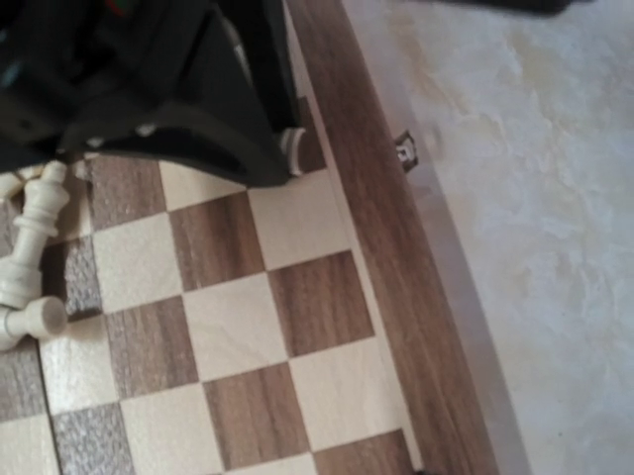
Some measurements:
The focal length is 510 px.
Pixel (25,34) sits 71 millimeters from the camera.
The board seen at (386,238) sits 171 millimeters from the camera.
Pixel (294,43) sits 193 millimeters from the camera.
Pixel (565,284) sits 187 millimeters from the camera.
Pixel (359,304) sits 166 millimeters from the camera.
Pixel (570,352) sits 180 millimeters from the camera.
